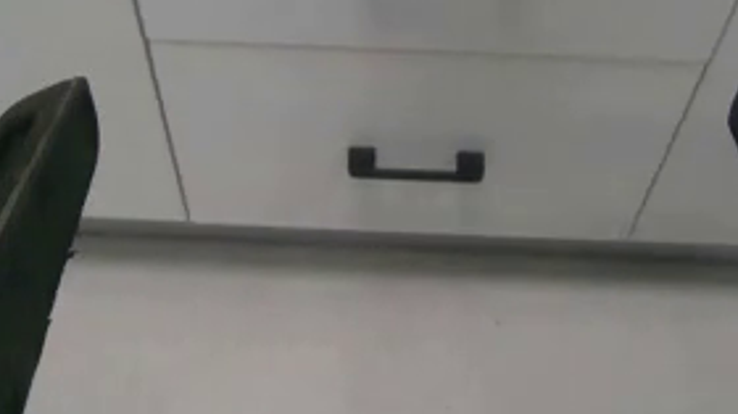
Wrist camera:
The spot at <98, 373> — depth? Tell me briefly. The spot at <98, 373> is at a depth of 0.727 m.
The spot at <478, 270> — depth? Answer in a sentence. The distance between the camera and the spot at <478, 270> comes out to 0.804 m.
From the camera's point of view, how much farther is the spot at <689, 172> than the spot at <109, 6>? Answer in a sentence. The spot at <689, 172> sits deeper in the scene than the spot at <109, 6>, by 0.130 m.
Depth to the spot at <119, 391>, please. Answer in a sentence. The z-distance from the camera to the spot at <119, 391> is 0.719 m.
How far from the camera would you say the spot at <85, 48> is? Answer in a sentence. The distance between the camera and the spot at <85, 48> comes out to 0.535 m.
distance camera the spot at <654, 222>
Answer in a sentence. The distance between the lens and the spot at <654, 222> is 0.694 m.
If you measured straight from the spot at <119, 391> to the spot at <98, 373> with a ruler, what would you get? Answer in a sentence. The spot at <119, 391> and the spot at <98, 373> sit about 0.025 m from each other.
